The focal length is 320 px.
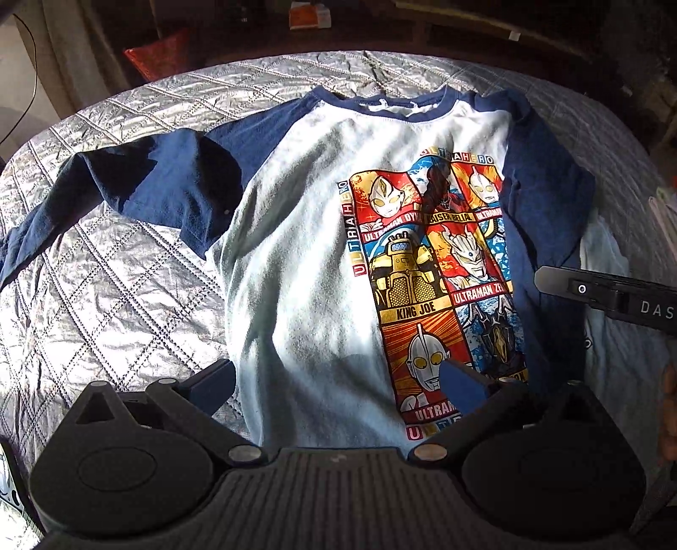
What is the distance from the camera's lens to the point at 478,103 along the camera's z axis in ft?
1.031

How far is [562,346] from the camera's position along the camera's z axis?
0.617ft

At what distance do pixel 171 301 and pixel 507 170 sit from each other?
31.9 centimetres

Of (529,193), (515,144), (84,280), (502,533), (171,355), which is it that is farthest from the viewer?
(515,144)

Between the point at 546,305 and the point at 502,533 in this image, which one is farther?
the point at 546,305

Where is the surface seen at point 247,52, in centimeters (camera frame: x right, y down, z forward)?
(-23.9, -63.8, 65.8)

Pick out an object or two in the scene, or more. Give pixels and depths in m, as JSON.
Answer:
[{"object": "shirt", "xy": [305, 262], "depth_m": 0.217}, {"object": "folded blue sleeve", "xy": [546, 186], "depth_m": 0.255}]

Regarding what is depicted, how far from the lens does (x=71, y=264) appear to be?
0.215 metres

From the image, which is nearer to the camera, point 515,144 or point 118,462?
point 118,462

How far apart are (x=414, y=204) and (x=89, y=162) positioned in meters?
0.305

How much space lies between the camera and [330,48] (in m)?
0.667

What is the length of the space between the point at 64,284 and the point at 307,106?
0.298 metres

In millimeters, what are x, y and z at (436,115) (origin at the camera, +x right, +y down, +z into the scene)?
(112, -192, 302)

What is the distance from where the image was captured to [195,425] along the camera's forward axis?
2.68 inches

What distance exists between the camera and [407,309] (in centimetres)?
20.3

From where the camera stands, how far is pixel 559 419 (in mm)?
63

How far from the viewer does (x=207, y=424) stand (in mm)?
69
